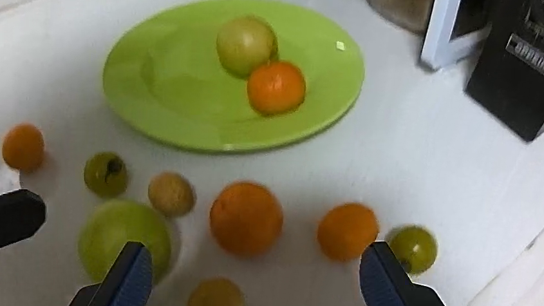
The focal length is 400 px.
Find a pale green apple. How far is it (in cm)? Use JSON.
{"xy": [246, 45], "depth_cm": 30.2}
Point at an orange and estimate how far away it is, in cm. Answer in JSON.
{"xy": [276, 87], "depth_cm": 27.2}
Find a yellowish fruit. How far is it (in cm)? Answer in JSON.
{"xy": [215, 305], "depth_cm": 17.7}
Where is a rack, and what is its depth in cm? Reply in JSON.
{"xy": [440, 9], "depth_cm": 29.0}
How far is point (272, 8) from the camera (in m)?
0.393
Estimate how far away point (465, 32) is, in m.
0.332
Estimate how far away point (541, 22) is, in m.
0.239
